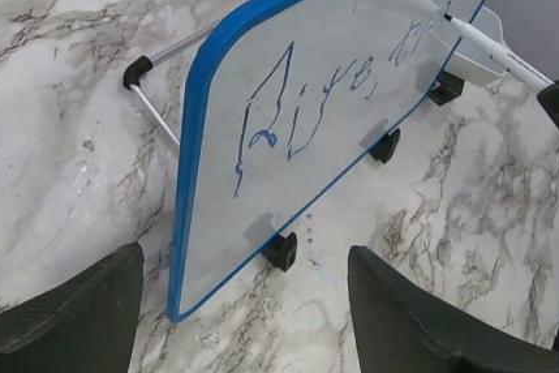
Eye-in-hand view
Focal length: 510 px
Question: Looking at the image, how far left or right of the fingertips is the white marker at column 499, row 52? [cm] Digits only. Use signs: + is right.
Answer: 14.4

Question: Align with the whiteboard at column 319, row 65: left or right?
Answer: right

Question: Does the TCP fall short of the whiteboard after 20 cm along its heading? Write 1 for yes and 0 for no.
Answer: 0

Question: Guess how far the white marker at column 499, row 52 is from the lens. [cm] Digits only.
Answer: 30.0

